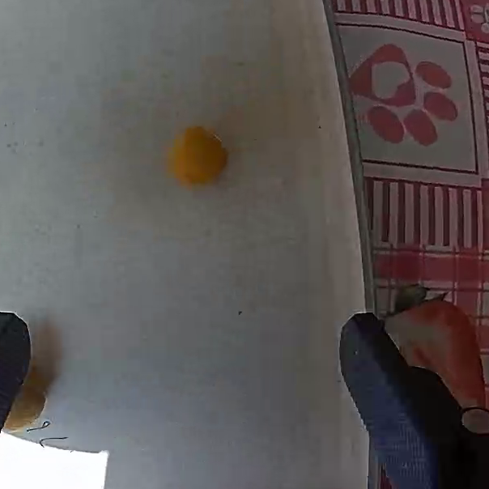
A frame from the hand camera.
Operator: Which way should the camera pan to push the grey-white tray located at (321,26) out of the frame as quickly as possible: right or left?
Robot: Left.
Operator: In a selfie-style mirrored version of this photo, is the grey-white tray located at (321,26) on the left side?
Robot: Yes.
